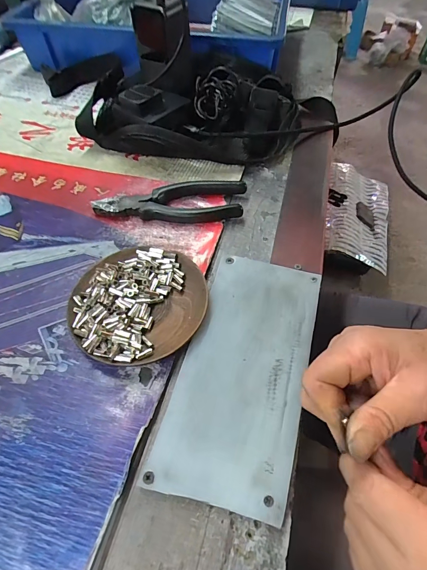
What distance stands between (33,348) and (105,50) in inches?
18.14

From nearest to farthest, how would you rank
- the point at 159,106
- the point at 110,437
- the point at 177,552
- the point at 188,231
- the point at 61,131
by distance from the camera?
1. the point at 177,552
2. the point at 110,437
3. the point at 188,231
4. the point at 159,106
5. the point at 61,131

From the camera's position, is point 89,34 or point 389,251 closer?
point 89,34

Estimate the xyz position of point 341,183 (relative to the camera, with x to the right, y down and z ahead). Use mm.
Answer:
(457, -364, 1185)

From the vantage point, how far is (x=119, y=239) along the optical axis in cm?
34.6

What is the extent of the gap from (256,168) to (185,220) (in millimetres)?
126

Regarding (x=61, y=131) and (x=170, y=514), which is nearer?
(x=170, y=514)

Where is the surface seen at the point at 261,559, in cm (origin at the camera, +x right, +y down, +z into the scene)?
(2.8, 16.3, 19.9)

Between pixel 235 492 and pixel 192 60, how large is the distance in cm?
48.6

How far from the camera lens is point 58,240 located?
34.6 centimetres

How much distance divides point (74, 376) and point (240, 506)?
15.3 centimetres

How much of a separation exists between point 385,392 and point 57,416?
0.742ft

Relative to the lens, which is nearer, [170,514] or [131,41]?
[170,514]

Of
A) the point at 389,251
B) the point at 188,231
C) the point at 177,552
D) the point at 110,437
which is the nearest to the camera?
the point at 177,552

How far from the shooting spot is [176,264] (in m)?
0.310

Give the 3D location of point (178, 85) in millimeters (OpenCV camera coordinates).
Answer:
(-47, -267, 442)

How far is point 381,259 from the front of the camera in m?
1.049

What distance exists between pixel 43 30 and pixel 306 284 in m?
0.545

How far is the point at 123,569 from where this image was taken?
0.198 metres

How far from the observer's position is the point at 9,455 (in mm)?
231

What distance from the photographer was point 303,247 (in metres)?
0.333

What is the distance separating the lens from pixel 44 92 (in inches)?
20.30

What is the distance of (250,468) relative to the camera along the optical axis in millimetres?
220
